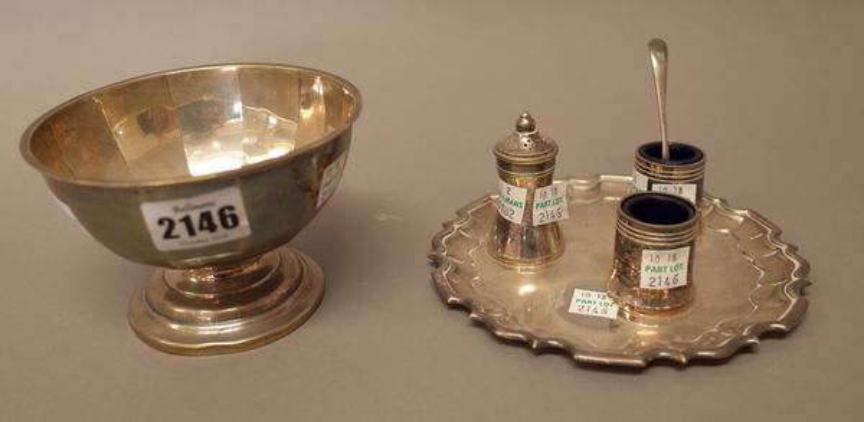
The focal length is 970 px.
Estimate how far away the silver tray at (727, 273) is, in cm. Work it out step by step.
Edge pixels: (430, 271), (808, 271)
Actual size across the line of sight ~ 17.0 cm
Apparent size = 808 - 430 = 378 px
Distance = focal length * actual size / apparent size = 970 * 17.0 / 378 = 43.6 cm
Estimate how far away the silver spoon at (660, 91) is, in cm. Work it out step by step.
Edge pixels: (655, 38), (669, 157)
Actual size across the line of sight ~ 6.2 cm
Apparent size = sqrt((669 - 655)**2 + (157 - 38)**2) = 120 px
Distance = focal length * actual size / apparent size = 970 * 6.2 / 120 = 50.1 cm
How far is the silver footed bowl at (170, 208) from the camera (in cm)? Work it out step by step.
Edge pixels: (19, 148), (350, 148)
Actual size across the line of sight ~ 14.6 cm
Apparent size = 350 - 19 = 331 px
Distance = focal length * actual size / apparent size = 970 * 14.6 / 331 = 42.8 cm
